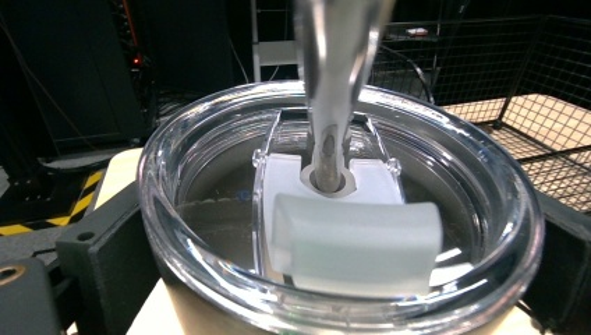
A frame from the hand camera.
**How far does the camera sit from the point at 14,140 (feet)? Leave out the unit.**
3.8

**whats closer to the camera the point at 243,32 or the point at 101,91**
point at 101,91

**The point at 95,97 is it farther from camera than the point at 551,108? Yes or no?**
yes

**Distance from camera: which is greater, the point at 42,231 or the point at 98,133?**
point at 98,133

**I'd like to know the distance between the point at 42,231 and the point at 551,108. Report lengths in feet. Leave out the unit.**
5.2

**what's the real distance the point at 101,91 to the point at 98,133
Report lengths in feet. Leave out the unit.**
0.7

